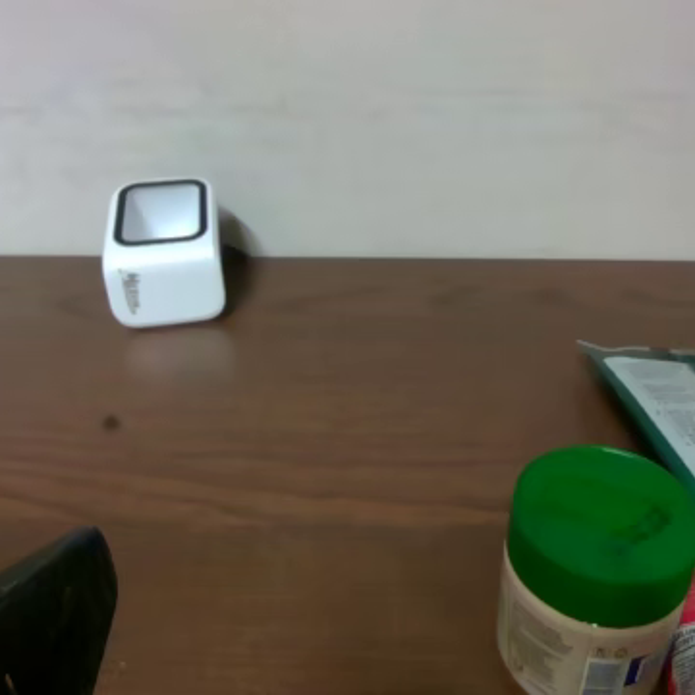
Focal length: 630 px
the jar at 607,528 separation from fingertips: 135 millimeters.
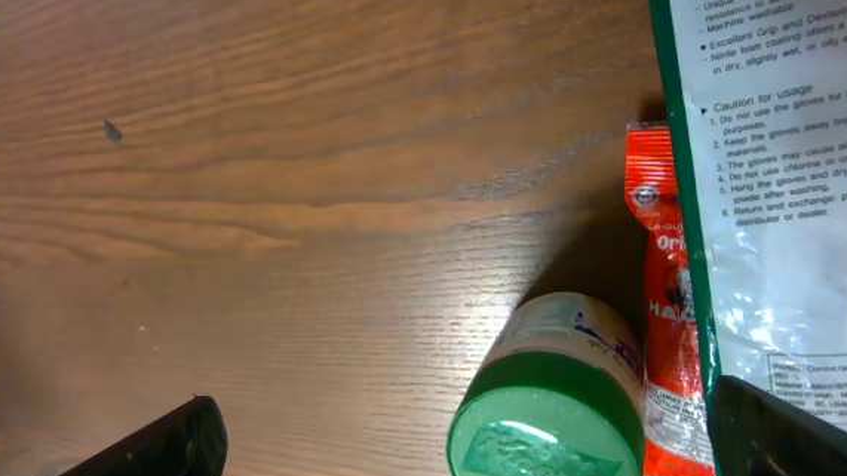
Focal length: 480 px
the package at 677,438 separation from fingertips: 146 millimeters.
